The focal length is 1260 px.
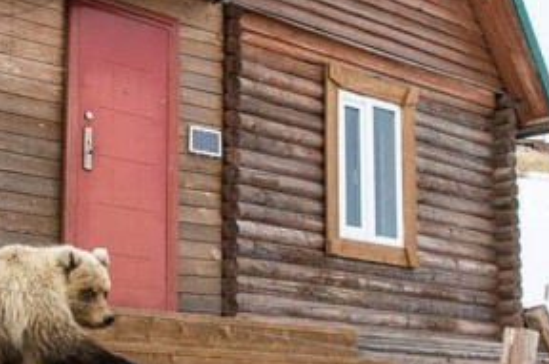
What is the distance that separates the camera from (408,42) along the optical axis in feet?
44.4

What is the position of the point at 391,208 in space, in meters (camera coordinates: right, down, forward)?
(1.19, 0.27, 13.08)

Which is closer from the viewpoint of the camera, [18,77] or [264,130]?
[18,77]

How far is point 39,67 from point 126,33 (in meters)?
0.98

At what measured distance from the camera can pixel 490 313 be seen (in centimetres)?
1438

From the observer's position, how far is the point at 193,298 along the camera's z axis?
10715mm

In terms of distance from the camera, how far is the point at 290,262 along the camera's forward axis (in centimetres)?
1174

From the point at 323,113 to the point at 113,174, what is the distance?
2860 millimetres

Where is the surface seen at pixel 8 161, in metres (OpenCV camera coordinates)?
(-2.00, -0.15, 9.40)

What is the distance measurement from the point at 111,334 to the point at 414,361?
5.02 meters

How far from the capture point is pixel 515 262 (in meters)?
14.5

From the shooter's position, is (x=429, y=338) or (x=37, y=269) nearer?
(x=37, y=269)

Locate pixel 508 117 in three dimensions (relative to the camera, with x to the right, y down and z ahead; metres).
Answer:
(2.66, -0.75, 14.69)

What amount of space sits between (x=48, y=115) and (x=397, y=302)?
4693 mm

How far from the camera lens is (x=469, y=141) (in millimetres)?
14334

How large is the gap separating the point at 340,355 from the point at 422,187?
12.8ft

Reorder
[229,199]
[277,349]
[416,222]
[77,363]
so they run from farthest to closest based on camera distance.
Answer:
[416,222]
[229,199]
[277,349]
[77,363]

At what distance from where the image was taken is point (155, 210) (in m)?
10.5

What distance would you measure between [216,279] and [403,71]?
12.0ft

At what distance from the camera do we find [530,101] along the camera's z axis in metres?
14.9

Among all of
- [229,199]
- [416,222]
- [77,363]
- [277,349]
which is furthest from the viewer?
[416,222]

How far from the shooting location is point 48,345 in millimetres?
7007

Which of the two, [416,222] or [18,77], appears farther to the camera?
[416,222]
